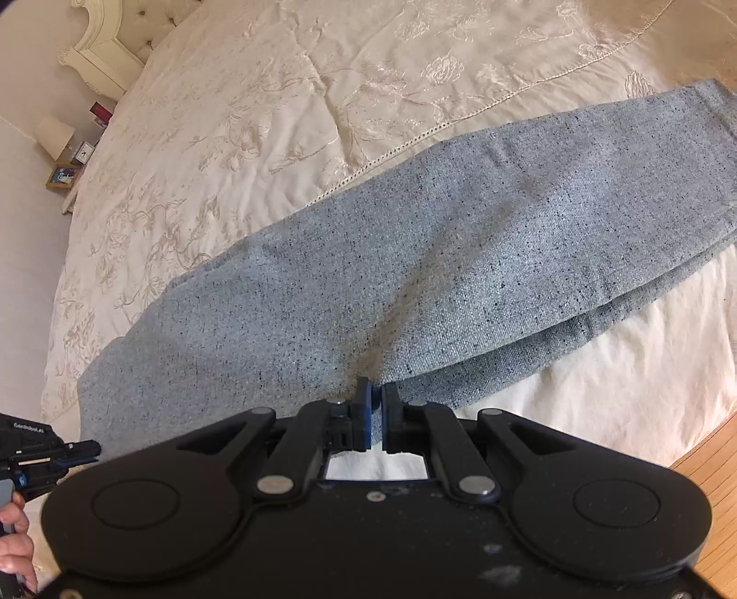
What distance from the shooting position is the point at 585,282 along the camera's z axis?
0.170m

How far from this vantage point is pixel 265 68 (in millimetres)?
470

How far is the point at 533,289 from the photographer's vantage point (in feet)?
0.593

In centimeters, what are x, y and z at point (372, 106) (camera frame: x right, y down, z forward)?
(-0.5, -21.0, 32.8)

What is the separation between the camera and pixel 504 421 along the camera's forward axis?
0.271 feet

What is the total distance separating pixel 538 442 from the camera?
0.074 metres

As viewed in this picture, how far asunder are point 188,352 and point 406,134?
284 millimetres

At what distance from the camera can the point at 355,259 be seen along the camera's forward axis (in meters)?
0.241

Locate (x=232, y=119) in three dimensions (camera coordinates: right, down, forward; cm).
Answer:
(-21.9, -27.6, 43.6)

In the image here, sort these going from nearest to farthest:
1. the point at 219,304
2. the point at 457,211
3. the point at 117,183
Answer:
1. the point at 457,211
2. the point at 219,304
3. the point at 117,183

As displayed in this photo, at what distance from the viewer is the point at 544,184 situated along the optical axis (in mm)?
200

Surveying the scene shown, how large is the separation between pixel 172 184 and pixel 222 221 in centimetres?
19.1

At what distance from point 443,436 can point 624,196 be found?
0.211 m

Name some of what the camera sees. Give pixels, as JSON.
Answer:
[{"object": "grey pants", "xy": [414, 257]}]

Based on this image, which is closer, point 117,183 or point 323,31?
point 323,31

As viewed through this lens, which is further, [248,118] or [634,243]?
[248,118]

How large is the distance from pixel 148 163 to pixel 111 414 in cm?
51.0

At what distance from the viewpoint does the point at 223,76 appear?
0.557 meters
